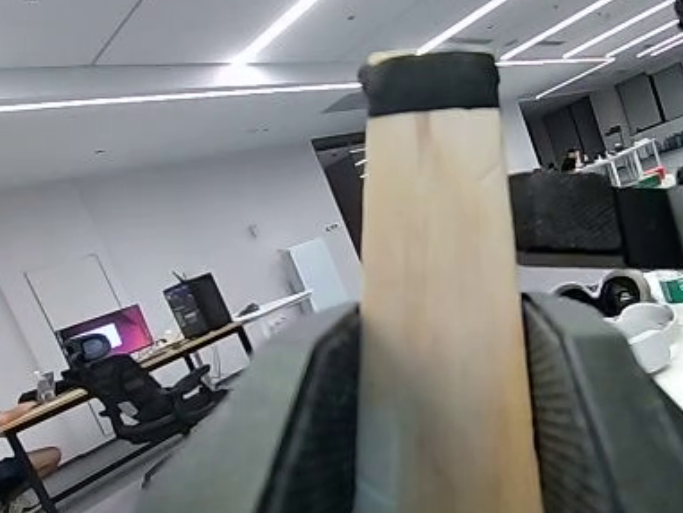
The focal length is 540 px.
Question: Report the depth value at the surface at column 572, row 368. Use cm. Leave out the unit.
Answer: 6

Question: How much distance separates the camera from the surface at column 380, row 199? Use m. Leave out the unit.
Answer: 0.10

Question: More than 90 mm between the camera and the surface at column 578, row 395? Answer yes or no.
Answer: No

